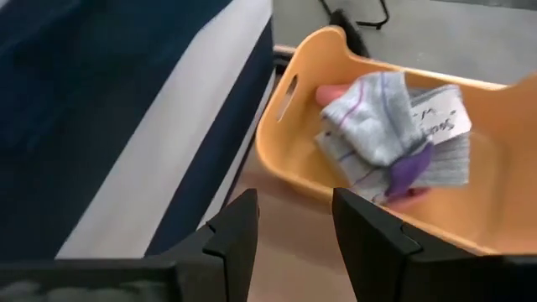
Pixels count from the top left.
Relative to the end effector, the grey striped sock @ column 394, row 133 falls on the right.
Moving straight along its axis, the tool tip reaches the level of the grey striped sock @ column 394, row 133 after 99 millimetres.
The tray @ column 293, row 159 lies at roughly 269 millimetres from the camera.
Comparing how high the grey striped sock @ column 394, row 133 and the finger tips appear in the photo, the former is higher.
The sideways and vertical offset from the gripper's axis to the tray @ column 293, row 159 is 8 millimetres right and 47 millimetres down.
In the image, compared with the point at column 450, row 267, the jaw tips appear higher.
